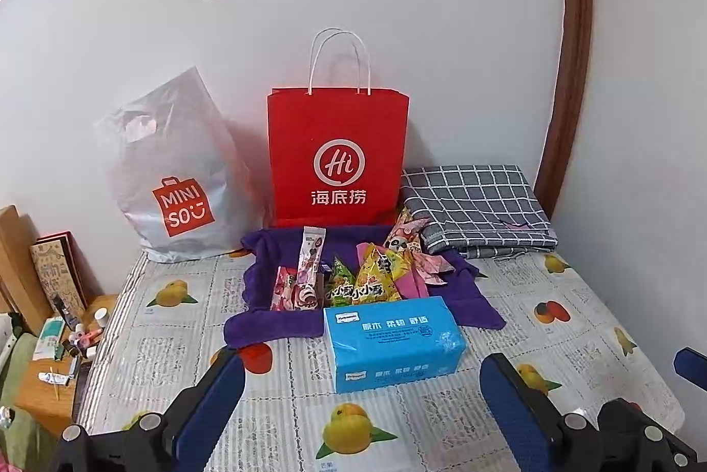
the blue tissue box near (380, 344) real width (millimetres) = 99
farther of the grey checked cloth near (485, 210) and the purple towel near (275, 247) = grey checked cloth
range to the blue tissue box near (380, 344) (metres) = 0.334
